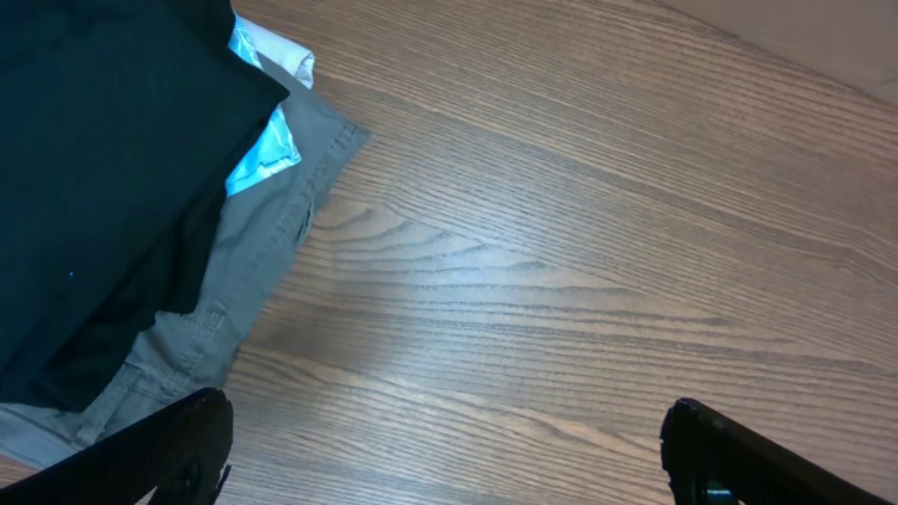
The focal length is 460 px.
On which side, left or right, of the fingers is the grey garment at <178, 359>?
Left, judging by the image.
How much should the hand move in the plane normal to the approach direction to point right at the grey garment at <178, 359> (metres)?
It's 0.159 metres to the left and 0.100 metres down in the gripper's frame.
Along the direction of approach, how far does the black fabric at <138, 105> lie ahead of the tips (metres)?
The black fabric at <138, 105>: 0.149 metres.
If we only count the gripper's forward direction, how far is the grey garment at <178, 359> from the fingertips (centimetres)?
That'd be 13.9 centimetres.
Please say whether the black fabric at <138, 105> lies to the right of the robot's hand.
no
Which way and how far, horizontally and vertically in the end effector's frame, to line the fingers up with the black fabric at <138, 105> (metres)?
To center the black fabric at <138, 105> on the tool axis, the gripper moves 0.146 metres to the left and 0.041 metres up.
